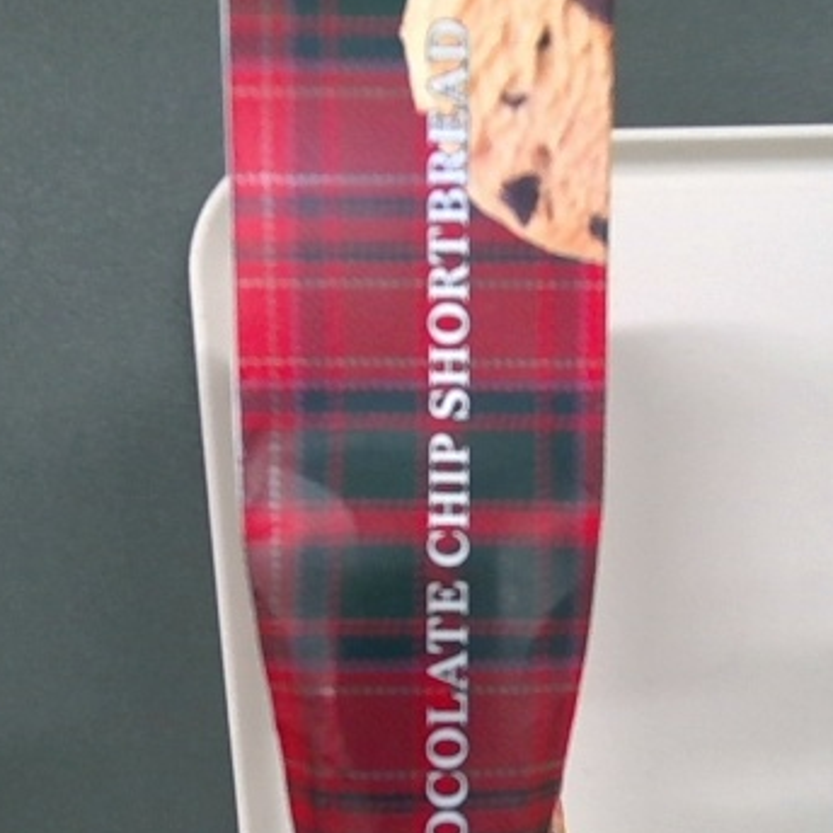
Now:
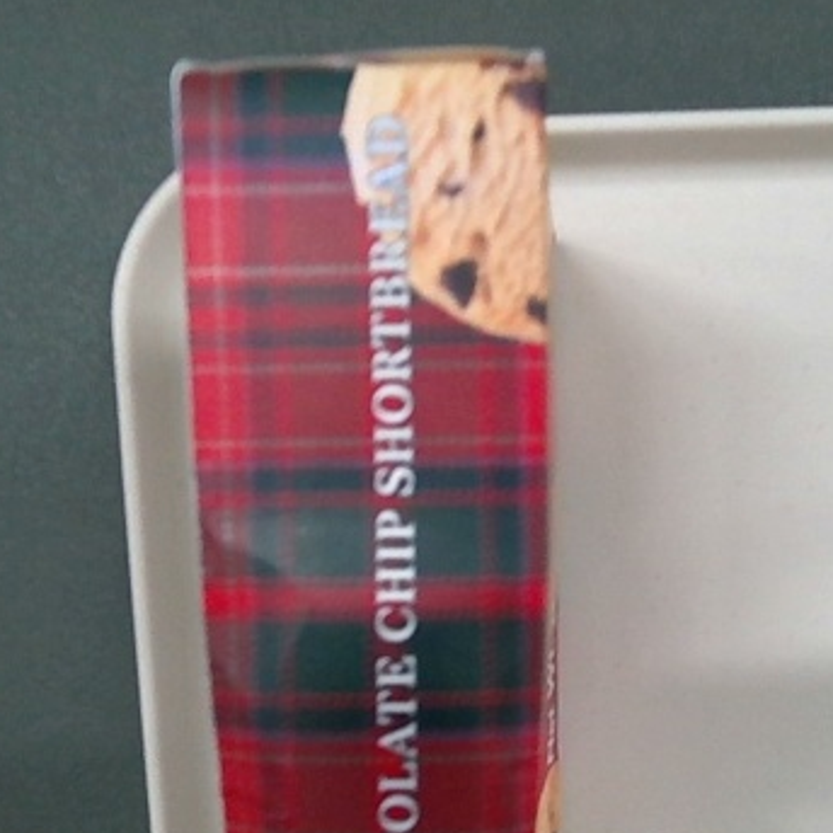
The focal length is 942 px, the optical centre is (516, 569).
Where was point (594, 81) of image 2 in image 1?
hidden
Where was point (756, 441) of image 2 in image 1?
[619, 363]
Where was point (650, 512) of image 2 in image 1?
hidden
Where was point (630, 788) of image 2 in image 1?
hidden
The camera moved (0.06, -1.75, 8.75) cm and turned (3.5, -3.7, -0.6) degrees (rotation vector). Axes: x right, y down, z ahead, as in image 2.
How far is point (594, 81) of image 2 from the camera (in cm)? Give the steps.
Match in image 1: hidden, so can't triangulate
Depth ≈ 18.1 cm
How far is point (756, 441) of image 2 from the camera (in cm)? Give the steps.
Match in image 1: (619, 363)
Lens distortion: small
Without the rotation = (619, 363) rotated by (-3.5, 3.7, 0.6) degrees = (681, 422)
Disparity in x = 681 - 756 = -75 px
Pixels from centre = 681 - 516 = 165 px
Depth = (focal length · move right - pixels from centre · move ahead) / disparity = (942 · 0.06 - 165 · 8.75) / (-75) = (56.52 - 1443.75) / (-75) = -1387.23 / (-75) = 18.5 cm
